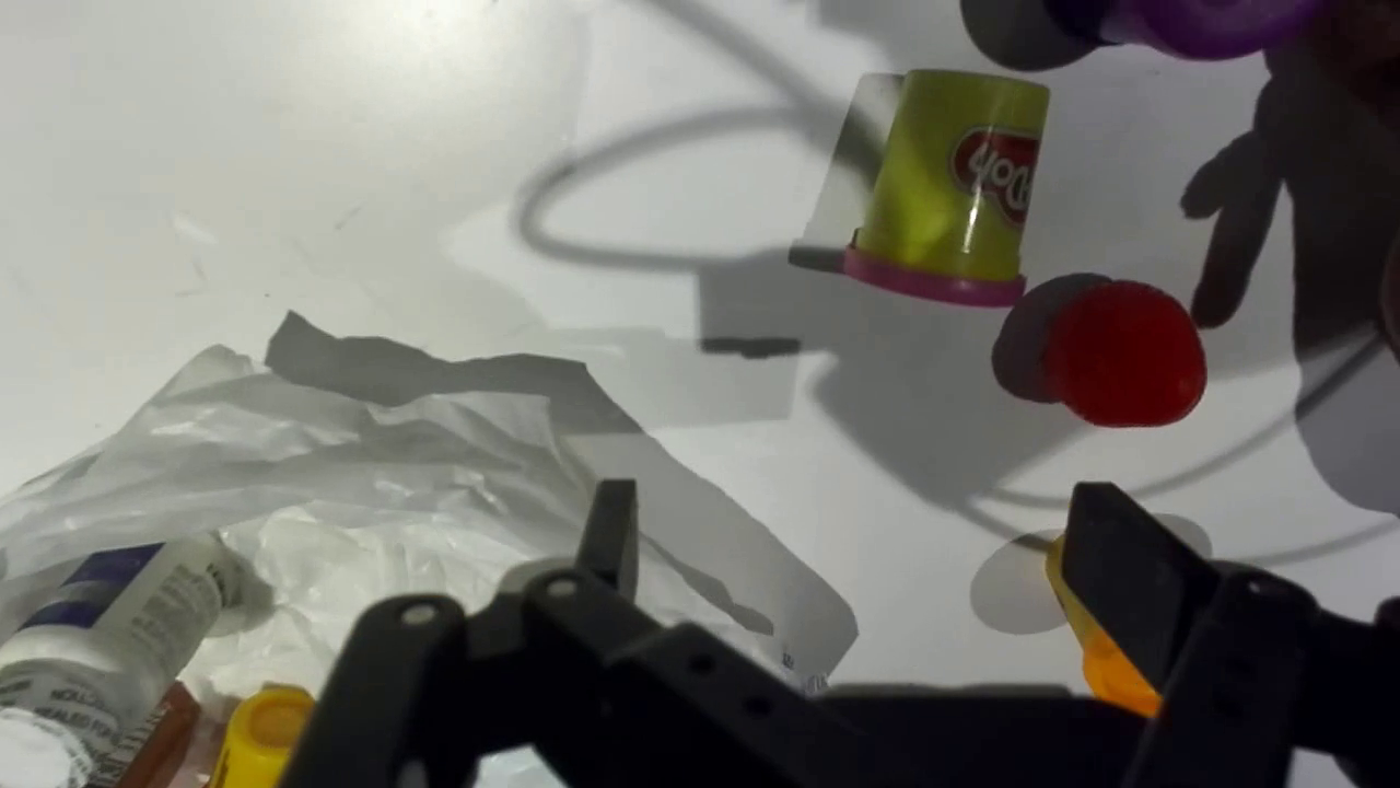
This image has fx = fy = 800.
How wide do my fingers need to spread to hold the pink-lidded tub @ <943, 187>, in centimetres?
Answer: The pink-lidded tub @ <943, 187> is approximately 4.0 centimetres in width.
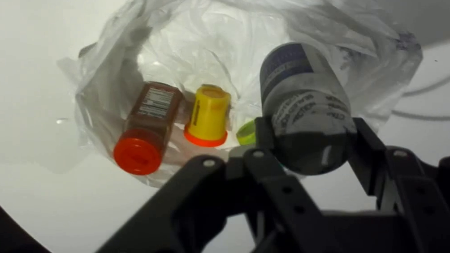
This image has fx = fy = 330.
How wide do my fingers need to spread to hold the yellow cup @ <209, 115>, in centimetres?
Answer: The yellow cup @ <209, 115> is approximately 4.2 centimetres in width.
